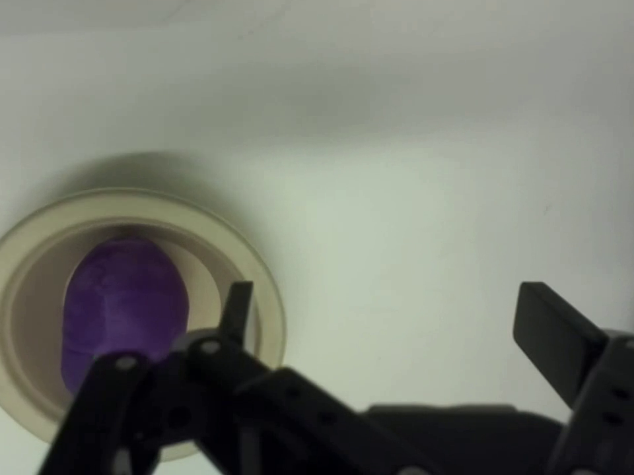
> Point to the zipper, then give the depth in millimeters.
I don't see any zipper in this image.
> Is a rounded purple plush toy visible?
Yes.
